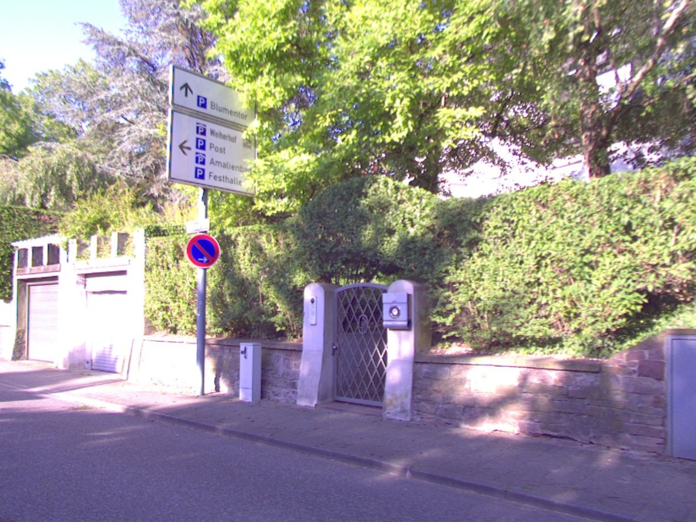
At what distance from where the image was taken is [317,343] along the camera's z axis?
9.00 meters

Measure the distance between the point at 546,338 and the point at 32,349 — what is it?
51.2 ft

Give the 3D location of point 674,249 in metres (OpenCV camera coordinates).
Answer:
(3.38, -0.11, 6.13)

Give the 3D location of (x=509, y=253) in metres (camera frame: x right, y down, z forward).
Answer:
(1.98, -0.08, 7.23)

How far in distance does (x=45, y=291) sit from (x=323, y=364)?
11392mm

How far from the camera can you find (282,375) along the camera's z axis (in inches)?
372

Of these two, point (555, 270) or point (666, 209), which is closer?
point (666, 209)

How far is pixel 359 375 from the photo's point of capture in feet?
31.0

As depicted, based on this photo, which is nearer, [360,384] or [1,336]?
[360,384]

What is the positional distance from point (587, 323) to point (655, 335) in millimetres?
716

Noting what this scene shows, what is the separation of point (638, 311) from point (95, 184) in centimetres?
1892

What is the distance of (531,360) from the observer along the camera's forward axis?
23.9 feet

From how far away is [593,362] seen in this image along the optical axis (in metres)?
6.74

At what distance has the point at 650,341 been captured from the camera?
261 inches

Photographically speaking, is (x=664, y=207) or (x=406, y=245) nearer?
(x=664, y=207)

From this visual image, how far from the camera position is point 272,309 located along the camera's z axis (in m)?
10.1

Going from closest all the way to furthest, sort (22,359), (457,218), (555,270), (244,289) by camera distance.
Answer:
(555,270) → (457,218) → (244,289) → (22,359)

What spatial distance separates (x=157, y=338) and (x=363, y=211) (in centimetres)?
632

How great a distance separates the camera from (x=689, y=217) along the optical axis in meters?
6.07

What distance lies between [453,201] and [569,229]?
156 centimetres

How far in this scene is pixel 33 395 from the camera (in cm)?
1145

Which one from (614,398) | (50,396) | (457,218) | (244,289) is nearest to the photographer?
(614,398)

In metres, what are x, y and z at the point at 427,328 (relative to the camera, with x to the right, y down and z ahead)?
(1.07, 0.90, 7.92)
